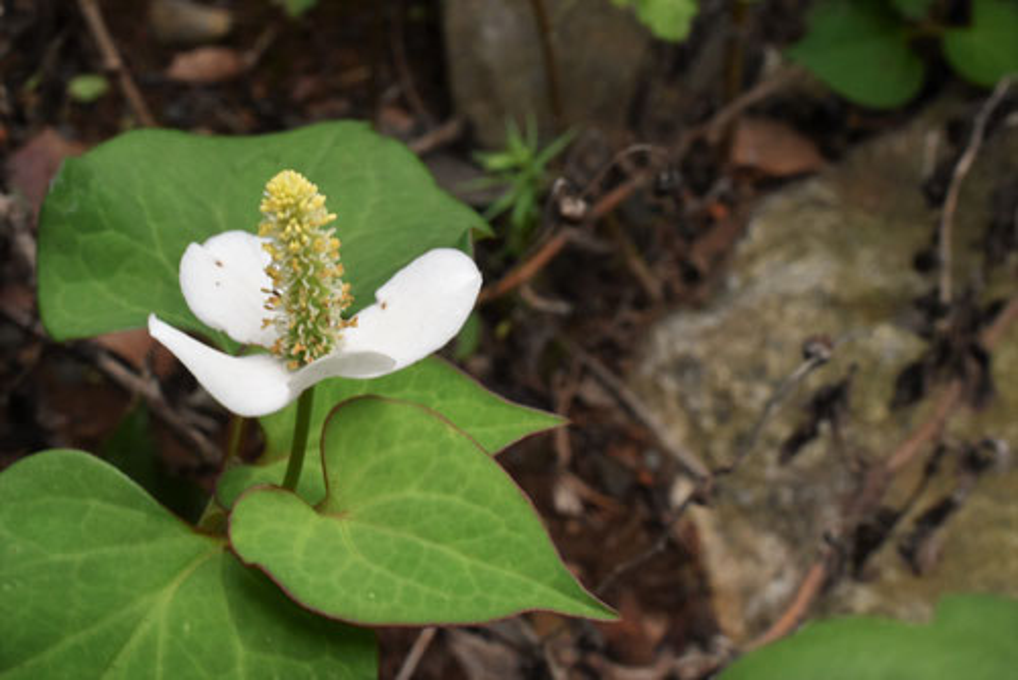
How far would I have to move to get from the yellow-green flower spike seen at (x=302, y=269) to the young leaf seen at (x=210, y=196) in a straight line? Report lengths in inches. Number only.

1.2

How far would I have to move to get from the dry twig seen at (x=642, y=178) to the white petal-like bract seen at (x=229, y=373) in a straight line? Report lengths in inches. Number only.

3.8

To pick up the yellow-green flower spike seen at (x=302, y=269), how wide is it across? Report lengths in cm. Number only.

0.7

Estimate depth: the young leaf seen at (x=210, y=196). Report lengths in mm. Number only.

172

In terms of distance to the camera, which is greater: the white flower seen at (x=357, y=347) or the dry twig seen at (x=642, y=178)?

dry twig

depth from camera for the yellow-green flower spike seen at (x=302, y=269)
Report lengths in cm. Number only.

14.7

